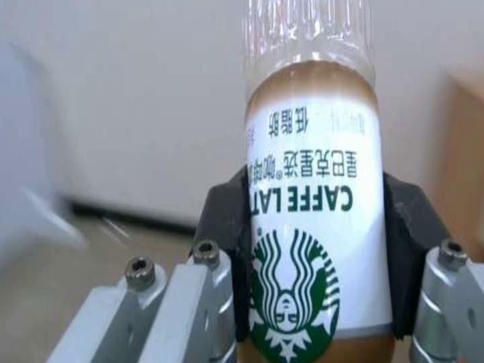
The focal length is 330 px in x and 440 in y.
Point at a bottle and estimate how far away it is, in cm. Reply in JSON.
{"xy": [320, 339], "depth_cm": 9.8}
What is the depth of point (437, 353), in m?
0.088
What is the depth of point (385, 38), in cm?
73.9
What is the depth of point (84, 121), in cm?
98.0
